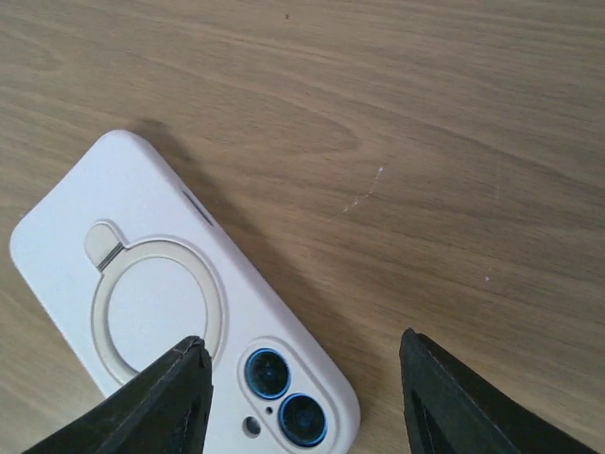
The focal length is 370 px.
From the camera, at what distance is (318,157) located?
13.7 centimetres

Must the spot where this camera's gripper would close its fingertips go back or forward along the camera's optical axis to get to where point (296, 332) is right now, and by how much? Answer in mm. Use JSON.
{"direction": "forward", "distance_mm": 26}

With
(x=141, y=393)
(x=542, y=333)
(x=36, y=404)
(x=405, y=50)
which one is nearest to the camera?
(x=141, y=393)

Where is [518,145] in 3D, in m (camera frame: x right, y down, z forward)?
(0.069, -0.027, 0.119)

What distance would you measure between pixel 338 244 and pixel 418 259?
0.027 meters

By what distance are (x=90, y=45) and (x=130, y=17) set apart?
2.5 centimetres

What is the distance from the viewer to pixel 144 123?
0.527 ft

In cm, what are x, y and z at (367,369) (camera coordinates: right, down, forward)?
(2.1, 4.8, 12.5)

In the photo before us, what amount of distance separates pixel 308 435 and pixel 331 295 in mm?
45

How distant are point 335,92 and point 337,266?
65mm

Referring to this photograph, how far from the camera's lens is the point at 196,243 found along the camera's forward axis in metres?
0.134

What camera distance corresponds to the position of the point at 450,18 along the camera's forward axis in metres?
0.129

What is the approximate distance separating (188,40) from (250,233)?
0.090 metres

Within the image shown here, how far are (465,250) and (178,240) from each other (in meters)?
0.100

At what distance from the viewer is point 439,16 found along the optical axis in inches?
5.11

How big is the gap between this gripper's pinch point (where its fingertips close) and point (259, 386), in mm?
34

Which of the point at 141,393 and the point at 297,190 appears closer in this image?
the point at 141,393

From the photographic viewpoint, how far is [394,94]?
0.132m

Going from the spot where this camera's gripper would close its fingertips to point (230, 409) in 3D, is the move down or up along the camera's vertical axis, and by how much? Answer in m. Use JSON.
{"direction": "down", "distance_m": 0.028}

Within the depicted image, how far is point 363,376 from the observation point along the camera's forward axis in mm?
125

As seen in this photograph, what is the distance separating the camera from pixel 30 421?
162 mm

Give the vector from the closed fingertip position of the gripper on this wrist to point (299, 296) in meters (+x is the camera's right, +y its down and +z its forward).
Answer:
(-0.002, -0.008, 0.038)

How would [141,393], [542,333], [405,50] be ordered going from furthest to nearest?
[405,50]
[542,333]
[141,393]

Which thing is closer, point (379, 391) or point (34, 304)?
point (379, 391)

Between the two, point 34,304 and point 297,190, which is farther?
point 34,304

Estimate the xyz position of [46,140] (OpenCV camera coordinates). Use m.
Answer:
(-0.124, -0.042, 0.176)

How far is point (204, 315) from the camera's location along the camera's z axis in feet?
0.425
